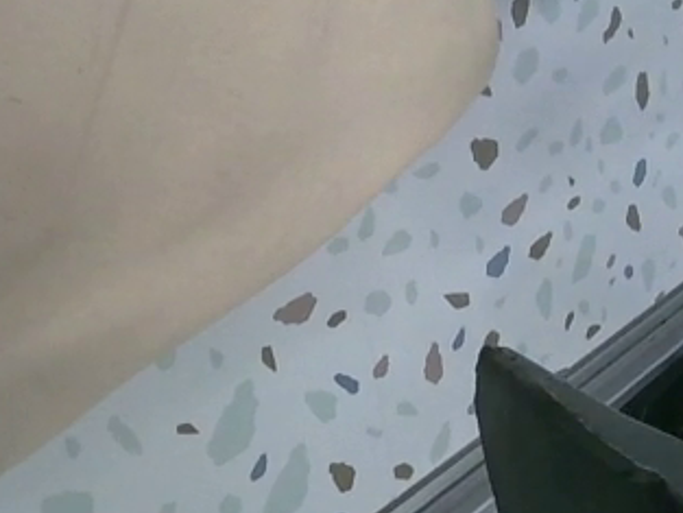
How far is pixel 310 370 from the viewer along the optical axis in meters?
0.35

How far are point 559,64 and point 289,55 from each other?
0.738 feet

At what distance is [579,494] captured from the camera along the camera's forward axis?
0.349 feet

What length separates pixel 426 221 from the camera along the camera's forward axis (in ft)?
1.25

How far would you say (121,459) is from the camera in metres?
0.30

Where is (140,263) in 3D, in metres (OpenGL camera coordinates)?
(-0.055, -0.002, -0.231)

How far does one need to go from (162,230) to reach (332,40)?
7.3 centimetres

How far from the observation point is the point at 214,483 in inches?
13.18

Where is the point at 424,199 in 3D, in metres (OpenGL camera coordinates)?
(0.036, 0.025, -0.378)

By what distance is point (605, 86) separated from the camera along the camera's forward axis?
44.8 cm

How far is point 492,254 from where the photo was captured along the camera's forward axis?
41.6 centimetres

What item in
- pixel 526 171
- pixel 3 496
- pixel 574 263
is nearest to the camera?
pixel 3 496

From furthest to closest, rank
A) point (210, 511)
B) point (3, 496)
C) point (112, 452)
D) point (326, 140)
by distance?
point (210, 511), point (112, 452), point (3, 496), point (326, 140)

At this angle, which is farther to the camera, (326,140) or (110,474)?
(110,474)

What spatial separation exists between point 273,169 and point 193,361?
0.10 m

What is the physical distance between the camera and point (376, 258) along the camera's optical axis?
0.37 m

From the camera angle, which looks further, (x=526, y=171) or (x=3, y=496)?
(x=526, y=171)

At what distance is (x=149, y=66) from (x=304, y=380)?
17.7cm

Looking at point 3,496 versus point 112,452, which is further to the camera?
point 112,452

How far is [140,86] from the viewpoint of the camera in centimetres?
21.1

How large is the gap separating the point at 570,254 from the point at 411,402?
0.13 m

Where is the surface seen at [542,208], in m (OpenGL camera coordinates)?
(0.100, 0.024, -0.435)

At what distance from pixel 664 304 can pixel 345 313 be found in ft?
0.85
